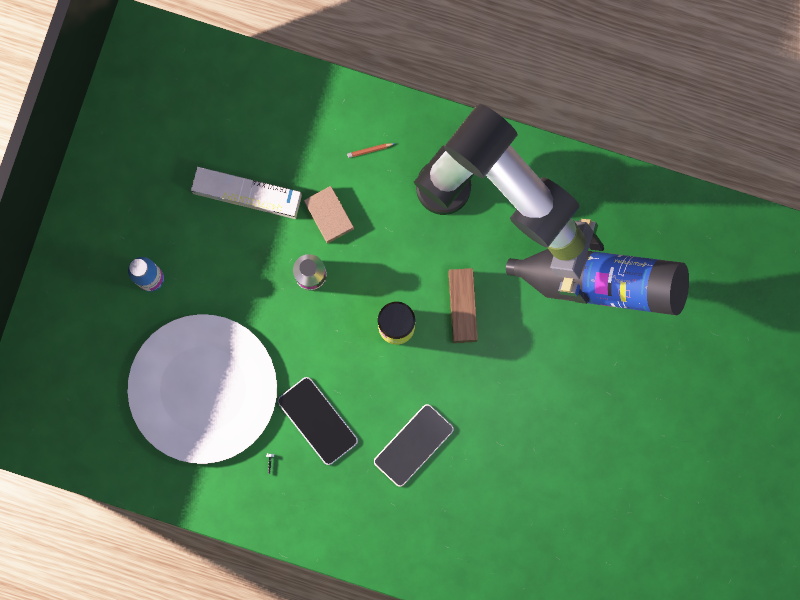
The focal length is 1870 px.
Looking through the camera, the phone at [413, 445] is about 3.35 m away.
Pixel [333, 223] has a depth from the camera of 3.37 m.
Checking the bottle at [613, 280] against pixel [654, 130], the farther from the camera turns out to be pixel [654, 130].
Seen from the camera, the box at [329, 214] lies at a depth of 3.38 m.
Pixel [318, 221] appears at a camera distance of 3.37 m.
